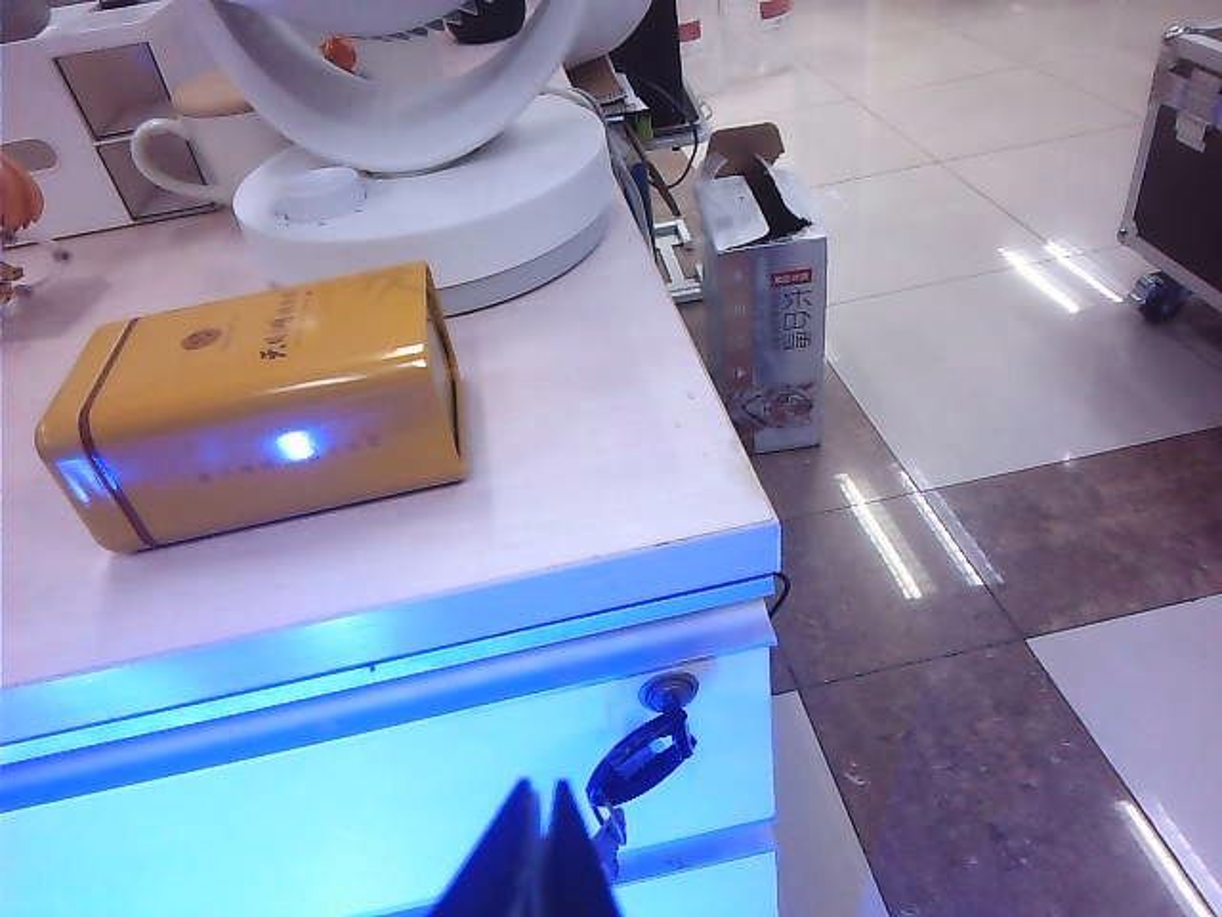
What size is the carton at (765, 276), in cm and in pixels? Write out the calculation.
Real size ≈ 52.5 cm
Edges: (753, 127), (780, 449)
Apparent size = √((780 − 753)² + (449 − 127)²) = 323 px
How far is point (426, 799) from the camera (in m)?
0.349
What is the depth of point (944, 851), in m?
0.952
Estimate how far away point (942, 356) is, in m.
1.655
